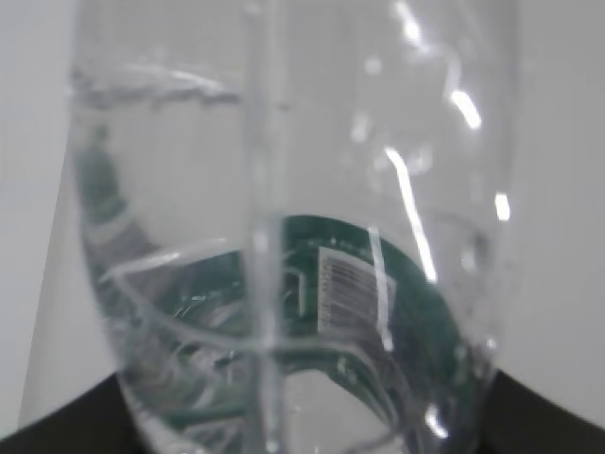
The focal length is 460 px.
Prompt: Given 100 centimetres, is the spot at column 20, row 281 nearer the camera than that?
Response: Yes.

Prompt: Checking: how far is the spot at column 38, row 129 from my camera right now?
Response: About 43.1 centimetres.

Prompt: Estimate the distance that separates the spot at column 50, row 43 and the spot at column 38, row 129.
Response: About 8.5 centimetres.

